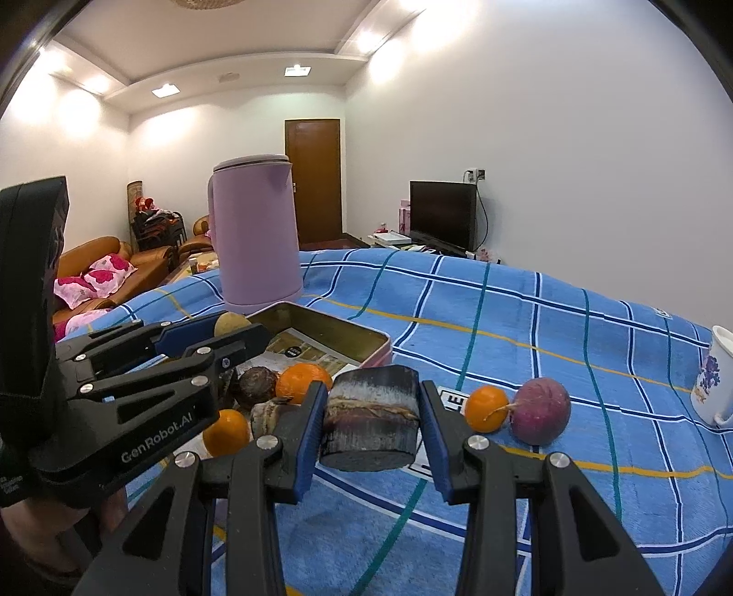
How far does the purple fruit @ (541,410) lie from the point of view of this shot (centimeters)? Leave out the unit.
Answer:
16.3
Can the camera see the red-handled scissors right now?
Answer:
no
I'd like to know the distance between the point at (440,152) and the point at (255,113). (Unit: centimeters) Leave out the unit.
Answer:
313.2
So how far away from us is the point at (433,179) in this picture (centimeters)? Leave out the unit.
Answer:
208.4
